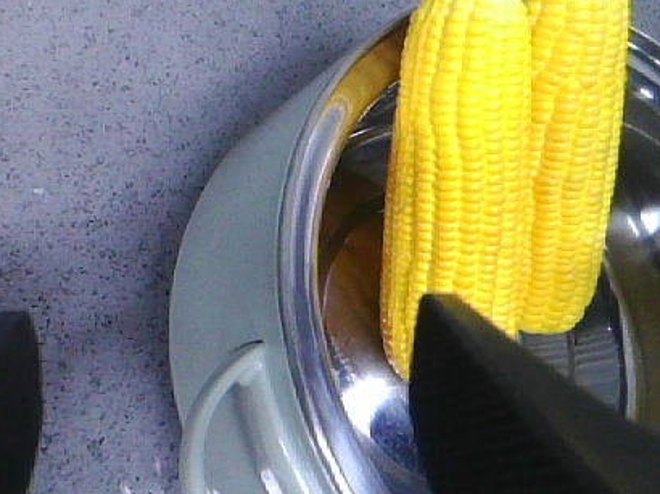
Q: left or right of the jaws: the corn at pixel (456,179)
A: Right
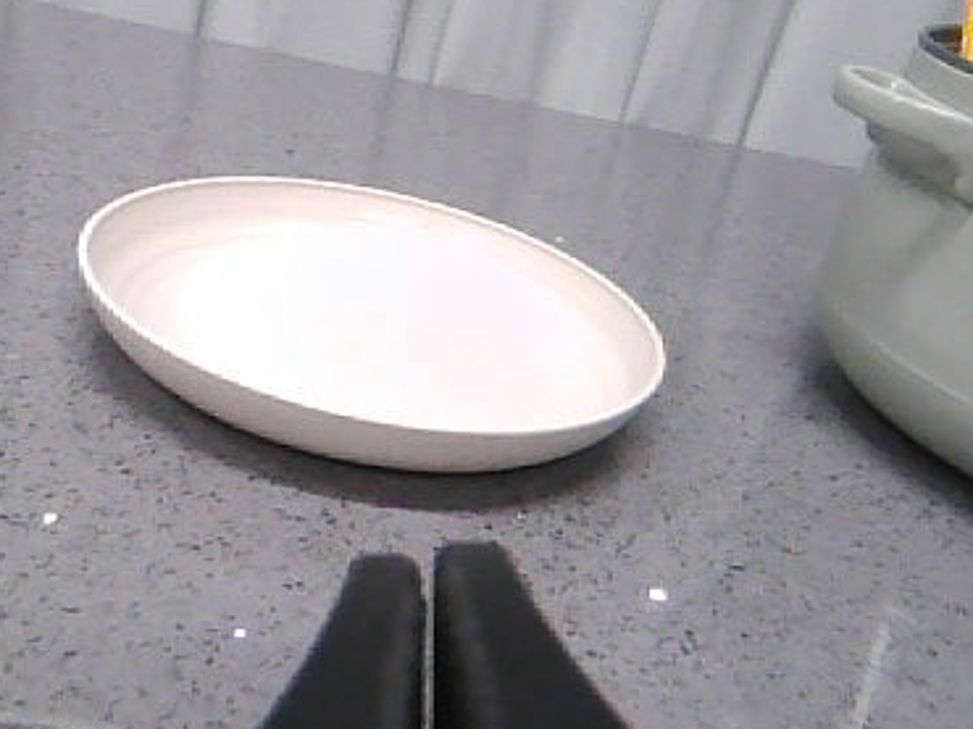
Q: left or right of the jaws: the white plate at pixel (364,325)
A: Left
